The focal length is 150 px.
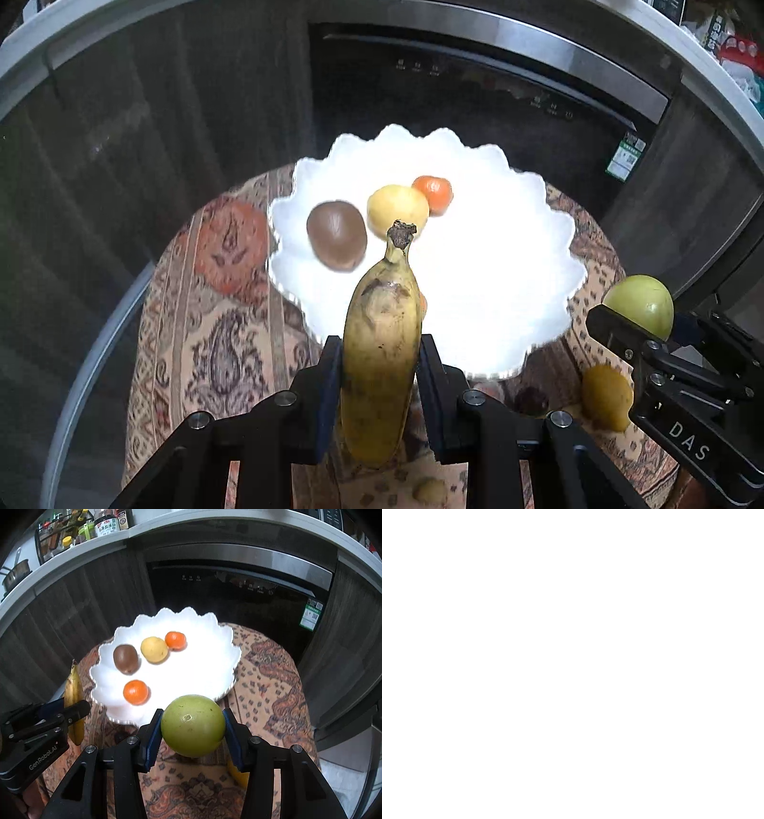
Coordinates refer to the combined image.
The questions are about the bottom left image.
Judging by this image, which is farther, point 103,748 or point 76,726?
point 103,748

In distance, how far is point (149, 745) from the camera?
0.072 metres

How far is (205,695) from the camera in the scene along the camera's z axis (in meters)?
0.240

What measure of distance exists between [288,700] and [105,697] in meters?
0.335

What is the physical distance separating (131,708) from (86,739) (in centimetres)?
12.9

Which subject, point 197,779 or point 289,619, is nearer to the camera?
point 197,779

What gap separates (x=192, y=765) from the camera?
0.190 metres

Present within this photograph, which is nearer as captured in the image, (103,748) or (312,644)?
(103,748)

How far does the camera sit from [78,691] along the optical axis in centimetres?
13.0

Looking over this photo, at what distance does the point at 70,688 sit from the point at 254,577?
424 millimetres

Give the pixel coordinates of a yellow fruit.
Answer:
[154,649]

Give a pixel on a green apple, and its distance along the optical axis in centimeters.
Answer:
[192, 724], 8.5 centimeters

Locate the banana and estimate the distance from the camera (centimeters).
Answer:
(74,689), 12.4 centimeters

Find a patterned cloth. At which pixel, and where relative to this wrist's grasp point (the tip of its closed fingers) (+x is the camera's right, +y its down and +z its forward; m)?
[262, 680], offset (0.136, -0.021, 0.138)

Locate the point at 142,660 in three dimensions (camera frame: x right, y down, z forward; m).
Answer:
(-0.115, -0.029, 0.322)

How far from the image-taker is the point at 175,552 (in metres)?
0.339

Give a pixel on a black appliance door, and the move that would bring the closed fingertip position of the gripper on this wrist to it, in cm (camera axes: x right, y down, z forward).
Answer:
(238, 599), offset (12.9, -24.6, 23.9)

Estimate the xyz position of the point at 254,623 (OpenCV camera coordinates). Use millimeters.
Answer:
(185, -149, 395)

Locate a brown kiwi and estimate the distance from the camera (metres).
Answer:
(125, 658), 0.275 metres

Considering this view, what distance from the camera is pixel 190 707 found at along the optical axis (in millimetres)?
91

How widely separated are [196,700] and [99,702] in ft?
0.628

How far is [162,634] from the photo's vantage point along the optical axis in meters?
0.348

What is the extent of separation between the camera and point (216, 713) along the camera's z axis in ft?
0.300
